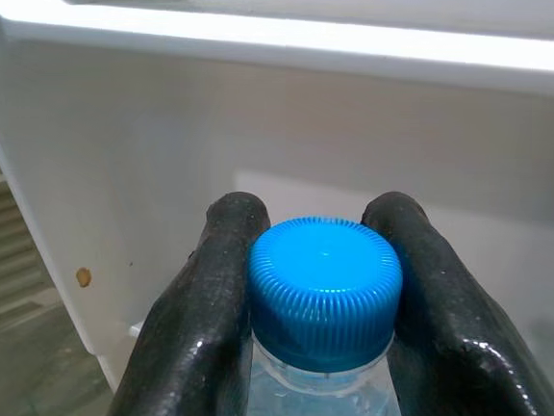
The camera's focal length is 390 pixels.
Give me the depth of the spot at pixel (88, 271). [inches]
9.4
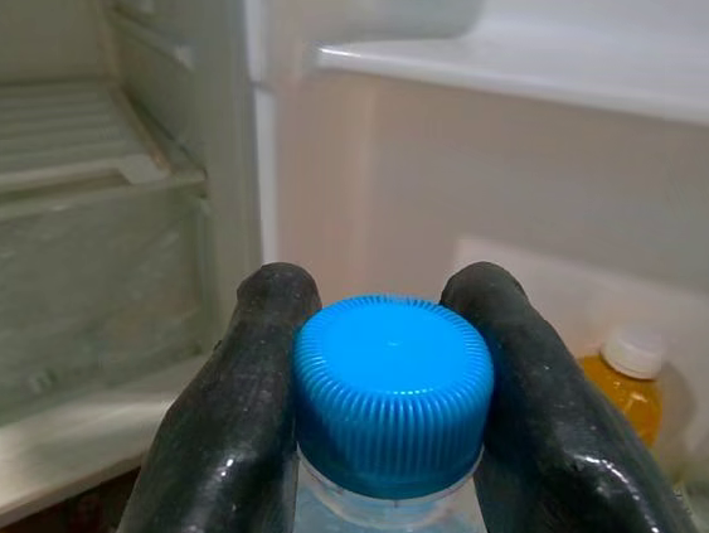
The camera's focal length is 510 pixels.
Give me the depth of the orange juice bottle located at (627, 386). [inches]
10.2
